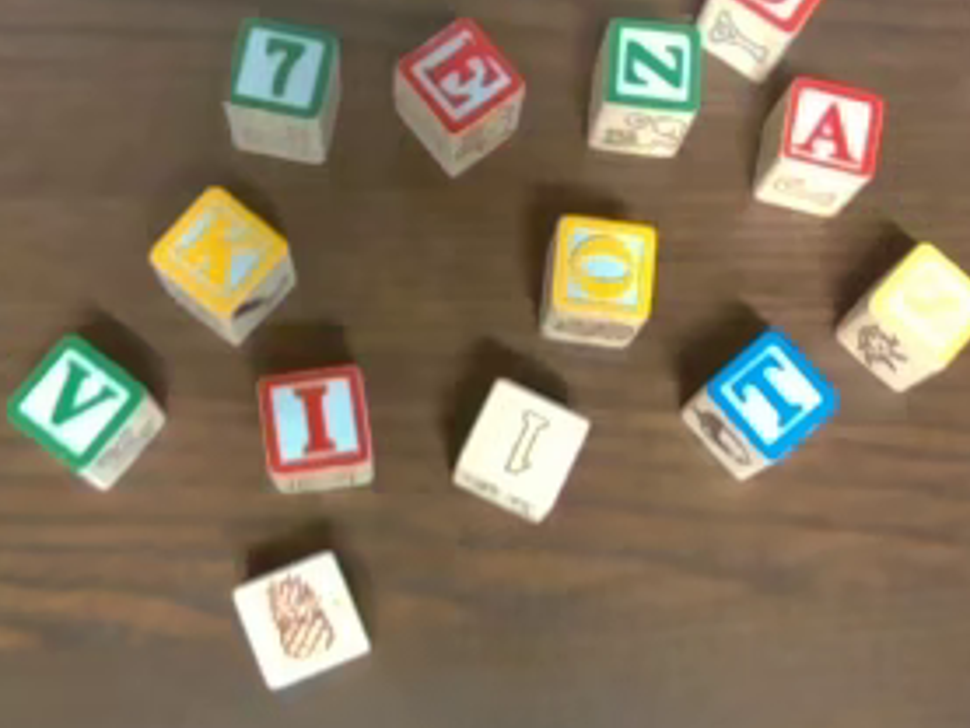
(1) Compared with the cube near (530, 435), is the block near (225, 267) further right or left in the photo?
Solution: left
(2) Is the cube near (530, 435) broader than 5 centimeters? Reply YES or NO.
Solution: NO
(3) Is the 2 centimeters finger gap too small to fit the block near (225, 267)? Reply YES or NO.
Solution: YES
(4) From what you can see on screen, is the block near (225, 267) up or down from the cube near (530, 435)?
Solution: up
